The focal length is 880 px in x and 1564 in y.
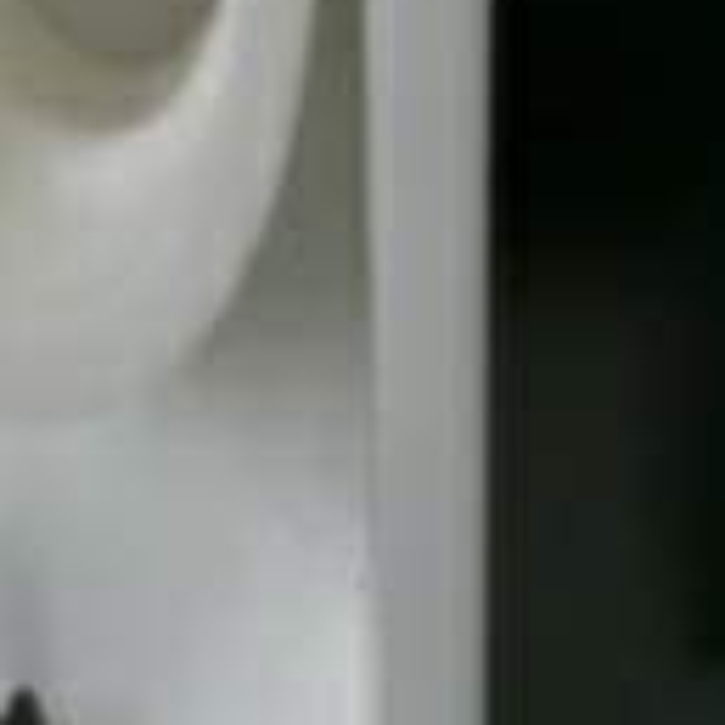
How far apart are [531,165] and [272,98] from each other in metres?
0.035

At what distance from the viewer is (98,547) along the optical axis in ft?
0.283

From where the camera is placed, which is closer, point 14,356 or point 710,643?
point 14,356

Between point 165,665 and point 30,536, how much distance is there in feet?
0.049

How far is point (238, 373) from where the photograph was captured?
0.082 meters

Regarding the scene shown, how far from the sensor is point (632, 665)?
92mm

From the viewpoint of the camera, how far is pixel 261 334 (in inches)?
3.20

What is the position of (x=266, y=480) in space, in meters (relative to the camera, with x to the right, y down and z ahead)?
(-0.009, 0.006, 0.085)

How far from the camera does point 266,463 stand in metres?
0.084

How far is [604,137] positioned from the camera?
0.078m

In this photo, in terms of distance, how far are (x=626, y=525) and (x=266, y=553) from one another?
0.035 meters

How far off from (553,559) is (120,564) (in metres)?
0.043

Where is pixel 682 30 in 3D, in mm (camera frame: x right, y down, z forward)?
(28, -16, 76)

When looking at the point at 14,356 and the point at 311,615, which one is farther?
the point at 311,615

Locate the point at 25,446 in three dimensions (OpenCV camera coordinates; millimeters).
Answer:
(-32, 4, 84)

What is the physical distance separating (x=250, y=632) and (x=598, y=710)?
0.120ft

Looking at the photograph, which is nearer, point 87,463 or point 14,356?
point 14,356

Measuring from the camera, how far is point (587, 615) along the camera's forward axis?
9.0 centimetres

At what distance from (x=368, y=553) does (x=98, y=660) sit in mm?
28

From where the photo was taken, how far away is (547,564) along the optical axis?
0.089m

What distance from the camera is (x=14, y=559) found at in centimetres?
8.6
